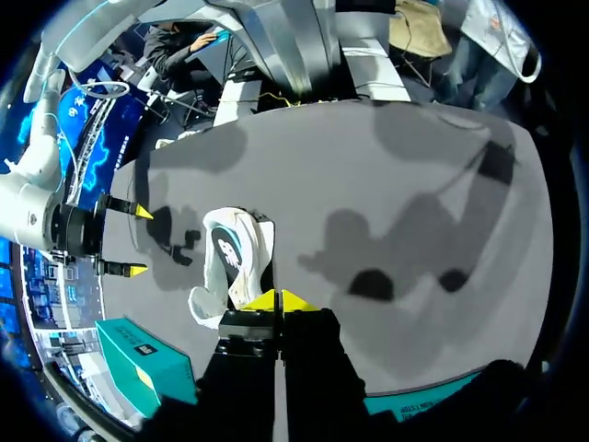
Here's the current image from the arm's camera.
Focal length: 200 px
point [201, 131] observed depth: 18.3in
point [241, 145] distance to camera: 16.1in
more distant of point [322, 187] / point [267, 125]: point [267, 125]
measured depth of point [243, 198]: 15.1in
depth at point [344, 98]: 25.0in
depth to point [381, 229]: 11.6in
